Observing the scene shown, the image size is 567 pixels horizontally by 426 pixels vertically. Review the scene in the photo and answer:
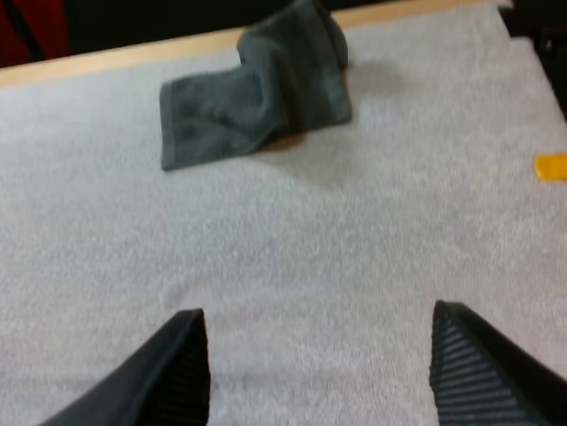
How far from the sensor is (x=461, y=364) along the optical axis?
10.6 cm

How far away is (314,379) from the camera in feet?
1.19

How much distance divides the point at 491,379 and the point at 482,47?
54.9cm

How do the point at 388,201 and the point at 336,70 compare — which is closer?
the point at 388,201

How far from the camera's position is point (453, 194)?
0.45 m

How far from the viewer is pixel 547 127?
471 millimetres

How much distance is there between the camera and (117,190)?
0.56m

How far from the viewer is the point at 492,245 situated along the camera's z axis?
1.326 feet

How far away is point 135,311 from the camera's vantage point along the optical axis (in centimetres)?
43.8

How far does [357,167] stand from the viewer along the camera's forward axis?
0.49 metres

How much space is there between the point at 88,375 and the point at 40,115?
16.96 inches

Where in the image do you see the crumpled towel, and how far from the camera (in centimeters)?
(258, 98), 53.4 centimeters

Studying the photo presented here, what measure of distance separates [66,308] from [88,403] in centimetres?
41.0

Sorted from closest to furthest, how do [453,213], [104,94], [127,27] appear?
[453,213]
[104,94]
[127,27]

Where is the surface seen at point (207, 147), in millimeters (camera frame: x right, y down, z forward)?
(-84, -75, 553)

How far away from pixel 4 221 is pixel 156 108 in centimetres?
20.6

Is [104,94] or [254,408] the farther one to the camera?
[104,94]

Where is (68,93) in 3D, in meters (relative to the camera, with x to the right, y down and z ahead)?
(-0.289, -0.167, 0.711)
